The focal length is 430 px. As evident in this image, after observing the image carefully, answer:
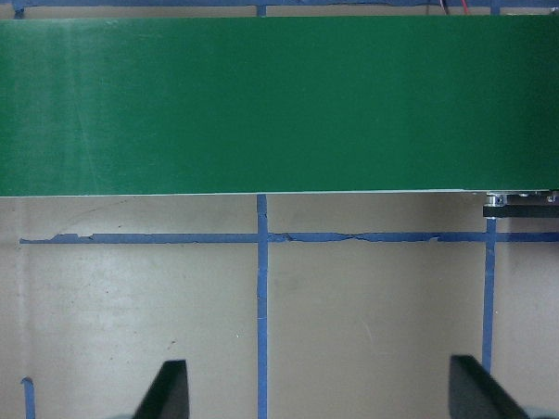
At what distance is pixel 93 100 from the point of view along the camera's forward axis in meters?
0.366

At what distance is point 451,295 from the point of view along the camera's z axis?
450 millimetres

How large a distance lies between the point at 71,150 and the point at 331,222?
9.93 inches

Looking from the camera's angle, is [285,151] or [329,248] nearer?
[285,151]

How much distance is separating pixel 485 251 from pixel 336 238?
158mm

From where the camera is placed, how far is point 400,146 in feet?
1.201

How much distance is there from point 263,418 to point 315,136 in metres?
0.306

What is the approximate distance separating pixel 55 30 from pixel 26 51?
0.031 meters

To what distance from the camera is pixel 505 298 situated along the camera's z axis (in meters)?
0.450

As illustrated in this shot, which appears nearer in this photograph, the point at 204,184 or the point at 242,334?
the point at 204,184

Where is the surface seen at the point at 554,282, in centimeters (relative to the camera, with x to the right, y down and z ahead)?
(29.2, 7.7, 44.8)

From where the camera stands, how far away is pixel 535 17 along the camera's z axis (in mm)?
359

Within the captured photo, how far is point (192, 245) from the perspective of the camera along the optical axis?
0.450 m

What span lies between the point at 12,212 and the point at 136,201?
130mm

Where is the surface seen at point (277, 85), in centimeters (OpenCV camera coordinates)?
(-0.2, -10.5, 36.5)

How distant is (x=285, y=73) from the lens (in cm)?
36.4

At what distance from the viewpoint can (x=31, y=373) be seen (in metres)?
0.460

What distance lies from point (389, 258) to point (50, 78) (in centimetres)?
36.0

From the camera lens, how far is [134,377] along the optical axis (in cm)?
45.9

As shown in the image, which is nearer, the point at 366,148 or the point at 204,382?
the point at 366,148

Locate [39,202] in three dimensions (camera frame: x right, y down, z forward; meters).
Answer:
(-0.249, -0.007, 0.448)
